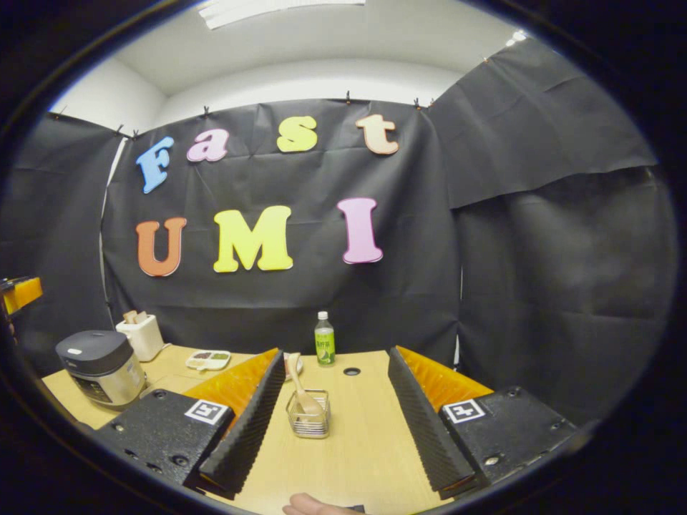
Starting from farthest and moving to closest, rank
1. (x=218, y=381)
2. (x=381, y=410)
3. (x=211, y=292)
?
(x=211, y=292)
(x=381, y=410)
(x=218, y=381)

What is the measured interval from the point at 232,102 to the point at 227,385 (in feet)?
4.991

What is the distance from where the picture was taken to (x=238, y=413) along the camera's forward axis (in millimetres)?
67

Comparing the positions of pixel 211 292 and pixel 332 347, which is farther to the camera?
pixel 211 292

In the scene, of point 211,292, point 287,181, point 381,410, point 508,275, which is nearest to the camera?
point 381,410

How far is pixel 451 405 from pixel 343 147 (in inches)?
45.68

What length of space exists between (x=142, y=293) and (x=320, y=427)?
1.070 meters

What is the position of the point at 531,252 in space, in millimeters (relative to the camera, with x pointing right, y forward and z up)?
(630, 582, 22)

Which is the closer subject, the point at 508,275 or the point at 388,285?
the point at 508,275

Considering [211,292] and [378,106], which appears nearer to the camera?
[211,292]

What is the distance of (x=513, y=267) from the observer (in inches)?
26.27

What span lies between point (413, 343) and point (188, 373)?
0.950 metres

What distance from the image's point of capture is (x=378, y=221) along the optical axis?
994mm

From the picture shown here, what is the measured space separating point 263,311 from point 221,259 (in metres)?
0.319

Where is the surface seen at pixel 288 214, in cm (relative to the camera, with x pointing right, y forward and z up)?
(-24.0, 97.1, 21.1)

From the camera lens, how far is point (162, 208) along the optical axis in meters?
0.864

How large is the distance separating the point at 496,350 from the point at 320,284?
0.804 m

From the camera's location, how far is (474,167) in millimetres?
804

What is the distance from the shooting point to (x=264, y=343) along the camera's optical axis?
0.906 meters

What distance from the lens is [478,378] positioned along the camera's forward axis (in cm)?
75.4

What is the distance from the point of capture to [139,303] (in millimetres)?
786

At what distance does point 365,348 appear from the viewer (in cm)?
97.3

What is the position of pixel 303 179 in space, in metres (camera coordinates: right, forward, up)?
(-0.178, 0.991, 0.403)
